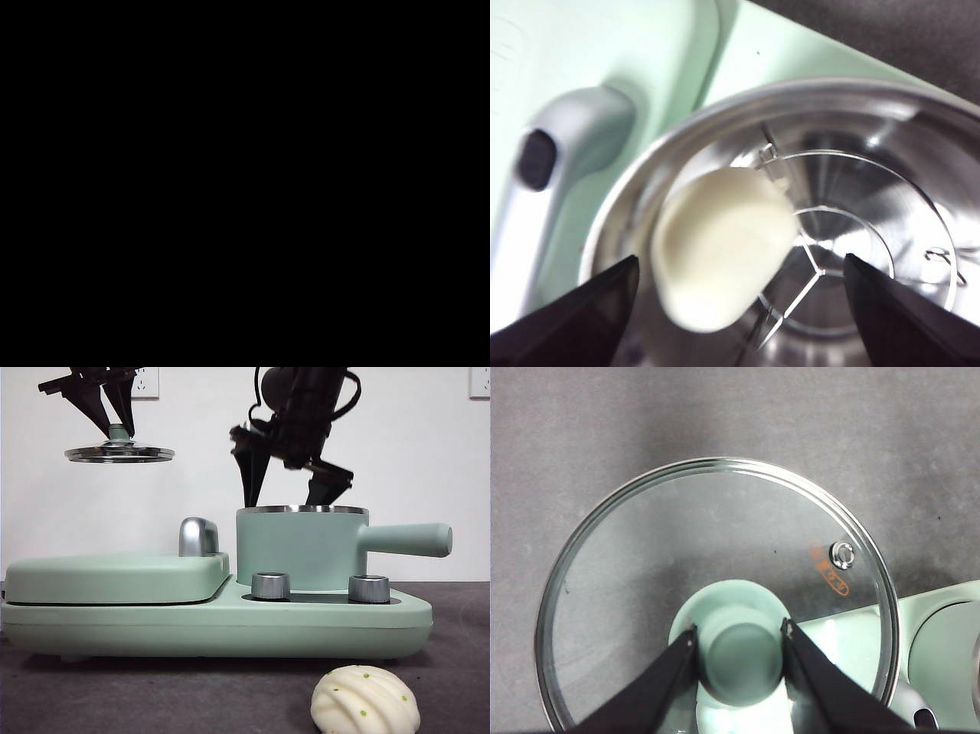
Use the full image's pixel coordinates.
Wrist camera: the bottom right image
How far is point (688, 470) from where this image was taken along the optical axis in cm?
15.2

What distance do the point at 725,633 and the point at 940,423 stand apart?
51.0 centimetres

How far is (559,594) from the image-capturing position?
0.468 feet

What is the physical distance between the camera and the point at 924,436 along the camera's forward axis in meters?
0.474

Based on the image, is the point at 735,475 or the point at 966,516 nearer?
the point at 735,475

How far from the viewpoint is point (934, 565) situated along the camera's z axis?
1.428 feet

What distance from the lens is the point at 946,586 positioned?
431mm

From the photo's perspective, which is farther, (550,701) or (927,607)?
(927,607)

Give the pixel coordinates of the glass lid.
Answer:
[681,535]

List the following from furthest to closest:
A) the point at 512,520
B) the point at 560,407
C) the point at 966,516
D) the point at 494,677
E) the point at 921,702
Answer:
the point at 966,516 → the point at 560,407 → the point at 512,520 → the point at 494,677 → the point at 921,702

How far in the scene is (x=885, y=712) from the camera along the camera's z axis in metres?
0.071

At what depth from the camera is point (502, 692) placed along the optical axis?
13.38 inches

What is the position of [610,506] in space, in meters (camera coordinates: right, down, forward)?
(-0.054, -0.018, 0.145)

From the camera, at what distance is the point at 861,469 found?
0.450 metres

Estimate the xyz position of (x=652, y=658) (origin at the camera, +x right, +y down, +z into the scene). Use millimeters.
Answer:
(-93, 113, 366)

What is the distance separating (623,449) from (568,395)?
0.093 metres

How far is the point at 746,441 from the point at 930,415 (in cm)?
26.3

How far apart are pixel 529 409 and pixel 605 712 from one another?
444mm
